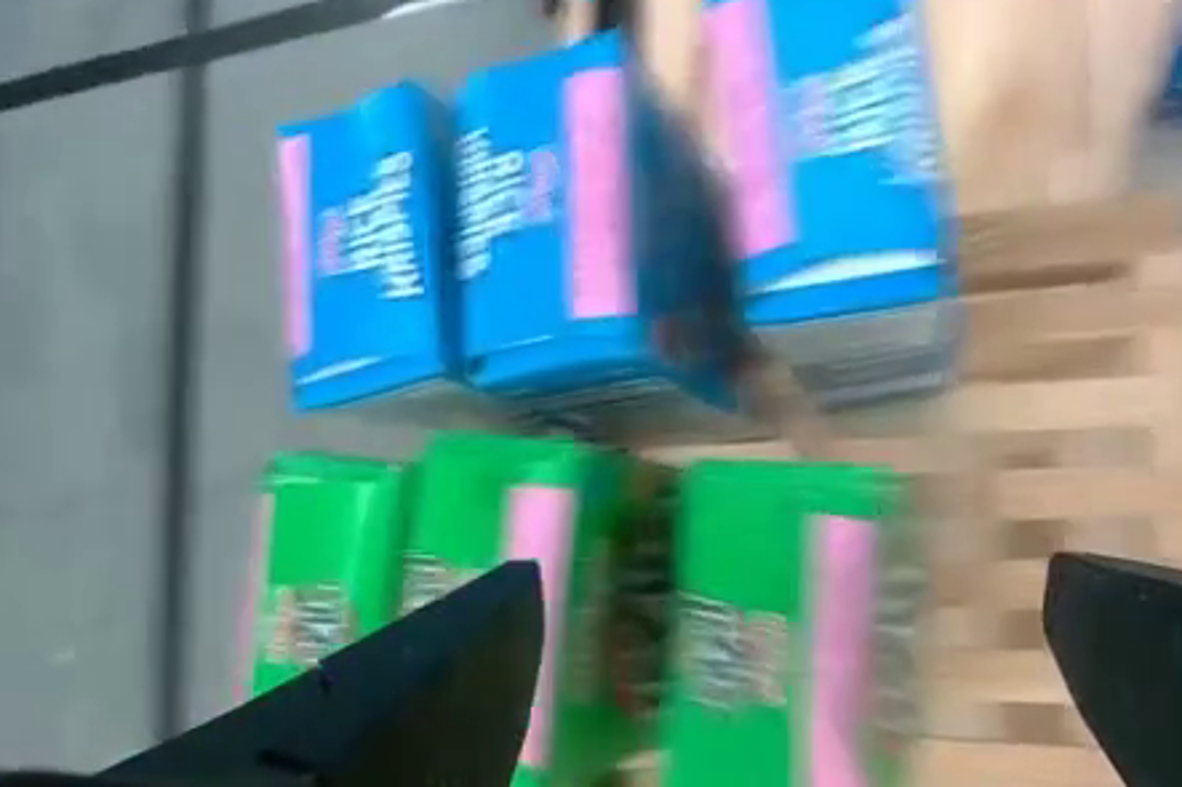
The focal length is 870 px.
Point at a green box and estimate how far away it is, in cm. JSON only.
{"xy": [788, 724], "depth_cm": 15.0}
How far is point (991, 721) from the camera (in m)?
0.26
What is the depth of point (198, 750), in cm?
6.2
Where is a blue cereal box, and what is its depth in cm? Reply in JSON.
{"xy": [817, 41], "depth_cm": 16.3}
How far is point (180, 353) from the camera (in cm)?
174.7
